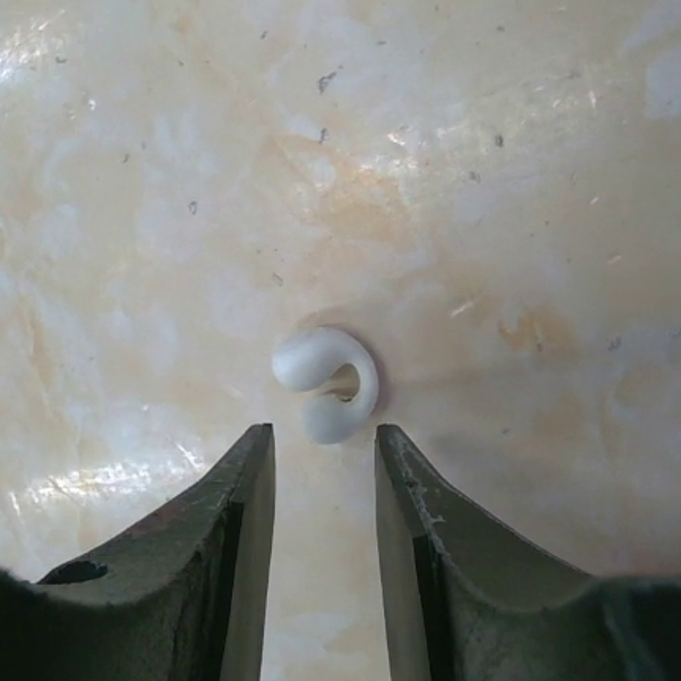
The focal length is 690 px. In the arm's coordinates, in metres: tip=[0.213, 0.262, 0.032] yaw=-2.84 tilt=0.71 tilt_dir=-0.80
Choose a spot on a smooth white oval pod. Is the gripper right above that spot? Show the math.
Smooth white oval pod: pixel (321, 349)
Spot straight below the gripper: (351, 417)
Offset right in the picture ≈ -0.008 m
Offset up in the picture ≈ 0.016 m
Picture right, in the arm's axes = (cos(yaw), sin(yaw)) = (cos(-2.84), sin(-2.84)) = (-0.955, -0.297)
Picture up, in the arm's axes = (-sin(yaw), cos(yaw)) = (0.297, -0.955)
Move = offset right × picture right + offset up × picture up = -0.008 × (-0.955, -0.297) + 0.016 × (0.297, -0.955) = (0.012, -0.013) m
New position = tip + move = (0.213, 0.262) + (0.012, -0.013) = (0.225, 0.249) m
Distance to move = √(0.012² + (-0.013)²) = 0.018 m
Lined up (within 0.02 m)? 0.018 < 0.02, so yes
